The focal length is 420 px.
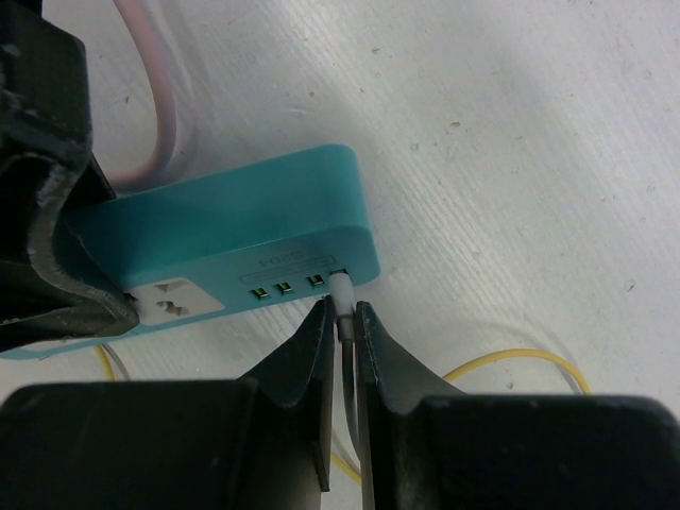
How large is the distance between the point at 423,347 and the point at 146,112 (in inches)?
6.18

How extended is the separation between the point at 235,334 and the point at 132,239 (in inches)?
2.86

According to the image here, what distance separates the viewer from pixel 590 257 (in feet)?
0.578

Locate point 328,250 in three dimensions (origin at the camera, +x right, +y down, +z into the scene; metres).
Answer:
(-0.006, -0.004, 0.128)

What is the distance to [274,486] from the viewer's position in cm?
4.4

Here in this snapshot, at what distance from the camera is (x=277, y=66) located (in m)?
0.172

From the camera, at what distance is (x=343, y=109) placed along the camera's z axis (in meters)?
0.173

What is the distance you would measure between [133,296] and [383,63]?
0.130 m

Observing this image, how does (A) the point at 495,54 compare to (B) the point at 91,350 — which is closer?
(A) the point at 495,54

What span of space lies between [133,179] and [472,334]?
0.531 ft

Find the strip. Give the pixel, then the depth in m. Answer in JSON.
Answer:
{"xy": [235, 227], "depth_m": 0.123}

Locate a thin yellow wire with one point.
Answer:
(520, 354)

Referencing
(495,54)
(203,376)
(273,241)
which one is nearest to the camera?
(273,241)

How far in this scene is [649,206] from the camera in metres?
0.172

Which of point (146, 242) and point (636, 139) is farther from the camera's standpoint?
point (636, 139)

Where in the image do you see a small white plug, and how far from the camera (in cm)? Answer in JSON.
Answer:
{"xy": [342, 292], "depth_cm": 13.9}

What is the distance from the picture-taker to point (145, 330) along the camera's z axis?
0.160m

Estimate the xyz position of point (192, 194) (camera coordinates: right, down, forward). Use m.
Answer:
(-0.049, -0.021, 0.130)

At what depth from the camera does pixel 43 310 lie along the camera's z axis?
0.111m

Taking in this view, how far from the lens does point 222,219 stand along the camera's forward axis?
0.125 m
